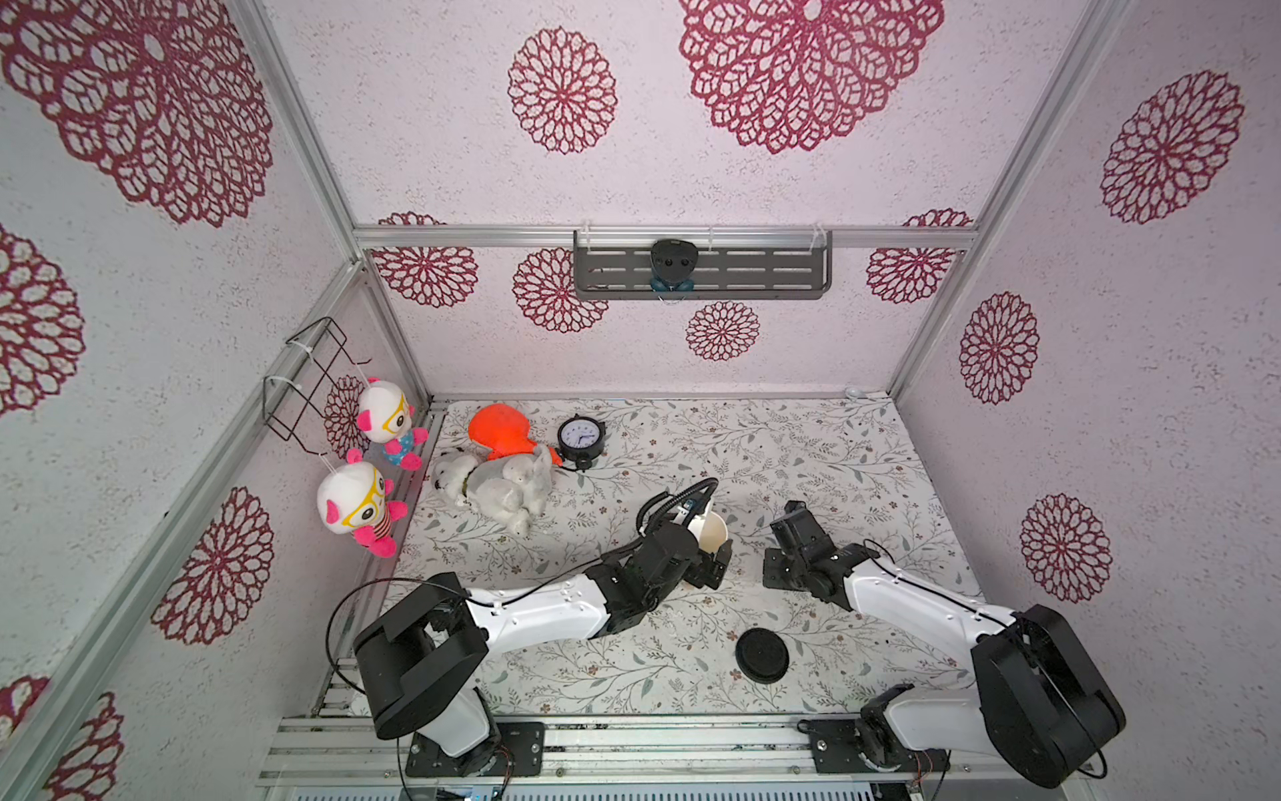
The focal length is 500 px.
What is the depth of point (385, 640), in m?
0.464
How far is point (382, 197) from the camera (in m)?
0.902
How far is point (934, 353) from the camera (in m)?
1.136
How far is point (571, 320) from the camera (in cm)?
111.9
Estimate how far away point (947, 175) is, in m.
0.884
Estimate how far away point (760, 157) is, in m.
0.859
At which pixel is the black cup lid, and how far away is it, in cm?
(762, 653), 83.8 cm
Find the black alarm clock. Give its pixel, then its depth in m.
(582, 438), 1.118 m
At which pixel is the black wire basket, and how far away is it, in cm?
(299, 400), 77.0 cm
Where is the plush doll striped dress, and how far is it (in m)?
(353, 498), 0.816 m
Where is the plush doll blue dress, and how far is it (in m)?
(385, 414), 0.958 m
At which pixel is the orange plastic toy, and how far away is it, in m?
(504, 428), 1.081 m
